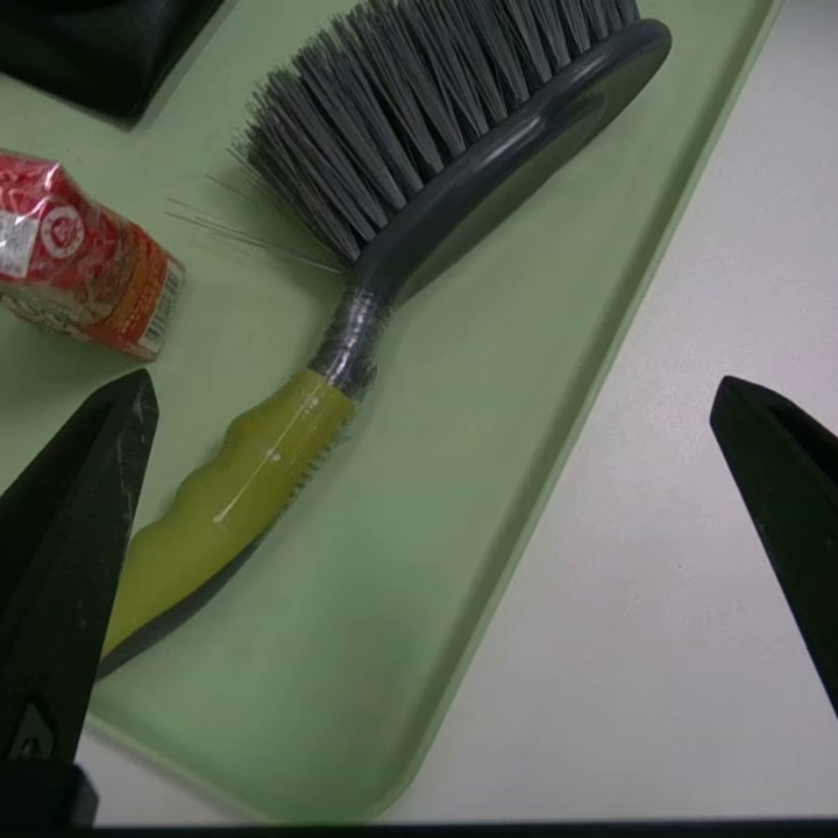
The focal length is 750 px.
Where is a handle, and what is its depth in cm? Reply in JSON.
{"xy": [233, 496], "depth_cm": 21.1}
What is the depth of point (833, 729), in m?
0.227
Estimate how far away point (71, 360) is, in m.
0.252
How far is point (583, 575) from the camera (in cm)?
23.7
